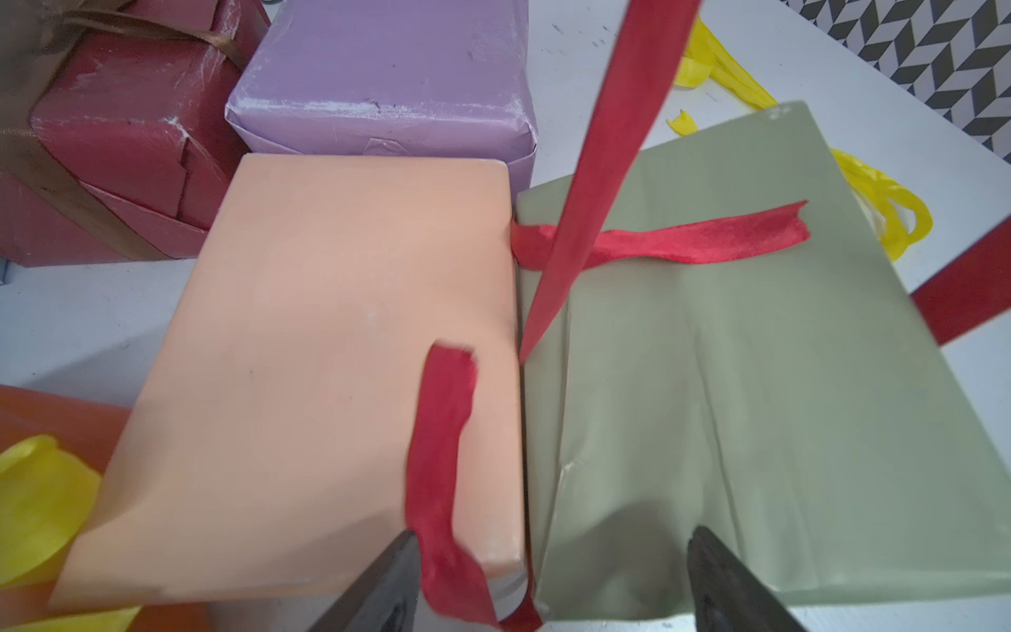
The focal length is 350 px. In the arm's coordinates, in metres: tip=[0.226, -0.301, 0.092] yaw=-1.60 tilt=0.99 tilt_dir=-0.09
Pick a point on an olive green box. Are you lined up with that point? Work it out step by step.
Olive green box: at (767, 409)
Spot straight below the gripper: (522, 533)
Offset right in the picture ≈ 0.076 m
Offset up in the picture ≈ 0.032 m
Picture right, in the arm's axes = (cos(yaw), sin(yaw)) = (cos(-1.60), sin(-1.60)) = (-0.029, -1.000)
Picture up, in the arm's axes = (-sin(yaw), cos(yaw)) = (1.000, -0.029)
Move = offset right · picture right + offset up · picture up = 0.076 · (-0.029, -1.000) + 0.032 · (1.000, -0.029) = (0.030, -0.077) m
Goal = tip + move = (0.226, -0.301) + (0.030, -0.077) = (0.256, -0.378) m
Length of the move = √(0.030² + (-0.077)²) = 0.083 m
Lined up (within 0.02 m)? 0.083 ≥ 0.02, so no
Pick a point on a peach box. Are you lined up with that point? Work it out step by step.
Peach box: at (327, 356)
Spot straight below the gripper: (522, 533)
Offset right in the picture ≈ -0.072 m
Offset up in the picture ≈ 0.052 m
Picture right, in the arm's axes = (cos(yaw), sin(yaw)) = (cos(-1.60), sin(-1.60)) = (-0.029, -1.000)
Picture up, in the arm's axes = (-sin(yaw), cos(yaw)) = (1.000, -0.029)
Move = offset right · picture right + offset up · picture up = -0.072 · (-0.029, -1.000) + 0.052 · (1.000, -0.029) = (0.054, 0.070) m
Goal = tip + move = (0.226, -0.301) + (0.054, 0.070) = (0.280, -0.231) m
Length of the move = √(0.054² + 0.070²) = 0.088 m
Lined up (within 0.02 m)? 0.088 ≥ 0.02, so no
